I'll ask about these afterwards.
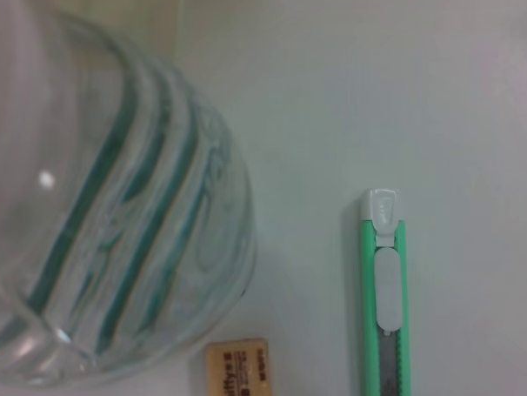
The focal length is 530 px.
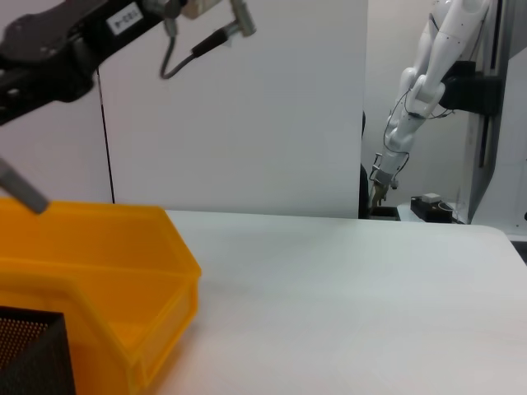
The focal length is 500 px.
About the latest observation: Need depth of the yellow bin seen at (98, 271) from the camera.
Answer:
0.48 m
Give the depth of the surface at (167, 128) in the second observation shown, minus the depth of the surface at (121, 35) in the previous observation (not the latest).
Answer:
0.57 m
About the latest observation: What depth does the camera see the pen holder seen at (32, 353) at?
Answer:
0.28 m
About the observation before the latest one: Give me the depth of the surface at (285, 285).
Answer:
0.20 m
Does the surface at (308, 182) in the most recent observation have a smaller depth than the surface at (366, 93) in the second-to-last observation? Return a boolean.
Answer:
false
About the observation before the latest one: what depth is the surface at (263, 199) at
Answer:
0.21 m
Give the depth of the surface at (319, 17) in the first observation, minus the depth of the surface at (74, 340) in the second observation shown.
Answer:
-0.13 m
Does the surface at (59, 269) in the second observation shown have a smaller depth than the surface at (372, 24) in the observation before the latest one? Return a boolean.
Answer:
false
